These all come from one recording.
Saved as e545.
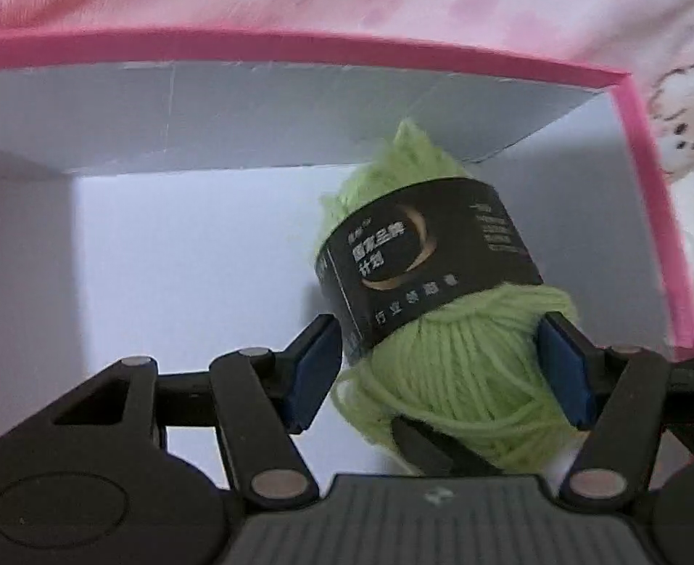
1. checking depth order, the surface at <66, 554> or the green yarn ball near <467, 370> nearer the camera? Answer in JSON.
{"estimate": "surface at <66, 554>"}
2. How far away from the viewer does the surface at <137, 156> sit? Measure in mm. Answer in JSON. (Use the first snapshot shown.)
{"estimate_mm": 191}
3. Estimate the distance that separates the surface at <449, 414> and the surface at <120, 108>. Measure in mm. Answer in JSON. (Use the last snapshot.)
{"estimate_mm": 136}
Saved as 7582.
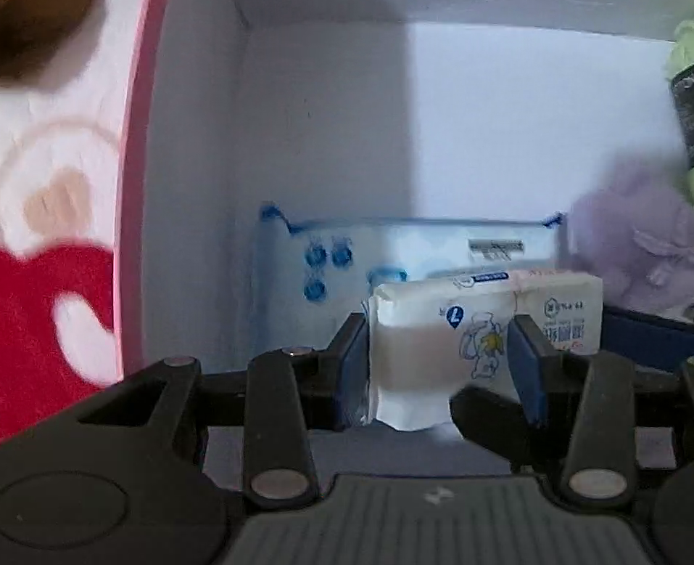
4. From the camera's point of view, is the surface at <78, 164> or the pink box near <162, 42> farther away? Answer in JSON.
{"estimate": "surface at <78, 164>"}
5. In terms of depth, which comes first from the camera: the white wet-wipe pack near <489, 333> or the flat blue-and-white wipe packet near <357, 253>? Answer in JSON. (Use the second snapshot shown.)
{"estimate": "white wet-wipe pack"}
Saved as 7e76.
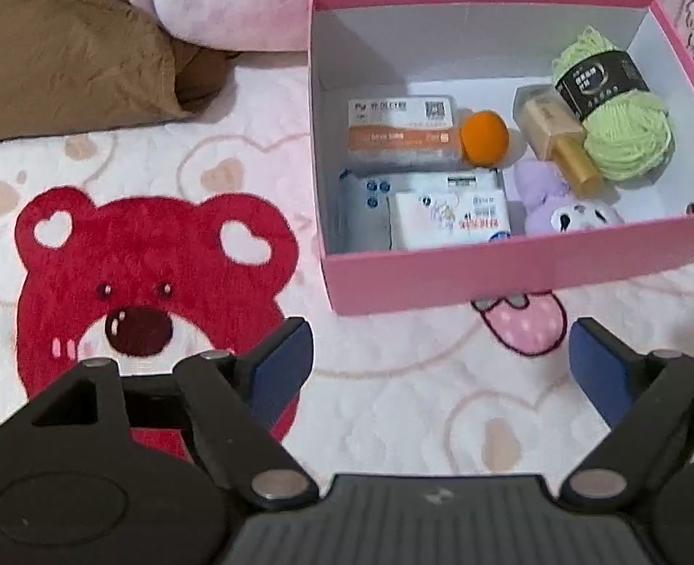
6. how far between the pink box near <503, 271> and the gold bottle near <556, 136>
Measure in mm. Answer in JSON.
{"estimate_mm": 125}
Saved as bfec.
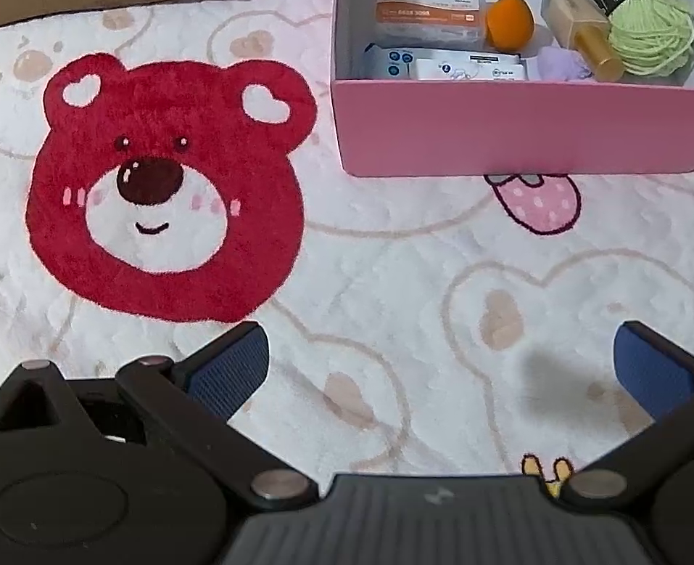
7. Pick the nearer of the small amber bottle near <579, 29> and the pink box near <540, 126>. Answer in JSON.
{"estimate": "pink box"}
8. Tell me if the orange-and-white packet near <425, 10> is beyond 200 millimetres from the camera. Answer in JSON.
{"estimate": true}
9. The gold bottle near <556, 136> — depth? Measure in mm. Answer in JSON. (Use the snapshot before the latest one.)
{"estimate_mm": 367}
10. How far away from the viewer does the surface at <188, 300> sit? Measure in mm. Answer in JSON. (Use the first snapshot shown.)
{"estimate_mm": 203}
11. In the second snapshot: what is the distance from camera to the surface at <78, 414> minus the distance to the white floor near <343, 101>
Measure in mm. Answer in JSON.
{"estimate_mm": -141}
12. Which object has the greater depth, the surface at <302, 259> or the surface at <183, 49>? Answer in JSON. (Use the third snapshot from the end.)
{"estimate": "surface at <302, 259>"}
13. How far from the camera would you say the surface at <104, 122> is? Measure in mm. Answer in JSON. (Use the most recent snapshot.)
{"estimate_mm": 388}
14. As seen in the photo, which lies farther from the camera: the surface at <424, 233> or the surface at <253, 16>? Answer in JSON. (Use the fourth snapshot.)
{"estimate": "surface at <253, 16>"}
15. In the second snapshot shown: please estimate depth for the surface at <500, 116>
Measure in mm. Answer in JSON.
{"estimate_mm": 220}
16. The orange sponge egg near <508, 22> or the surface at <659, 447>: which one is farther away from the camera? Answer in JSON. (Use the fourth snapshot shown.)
{"estimate": "orange sponge egg near <508, 22>"}
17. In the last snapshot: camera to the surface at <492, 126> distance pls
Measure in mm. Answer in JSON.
{"estimate_mm": 297}
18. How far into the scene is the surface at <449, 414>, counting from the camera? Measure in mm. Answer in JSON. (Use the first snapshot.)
{"estimate_mm": 147}
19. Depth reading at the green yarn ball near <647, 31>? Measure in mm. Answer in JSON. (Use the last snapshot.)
{"estimate_mm": 318}
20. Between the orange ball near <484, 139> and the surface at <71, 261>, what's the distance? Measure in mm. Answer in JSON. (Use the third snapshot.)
{"estimate_mm": 335}
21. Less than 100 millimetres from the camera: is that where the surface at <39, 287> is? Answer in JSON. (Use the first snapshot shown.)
{"estimate": false}
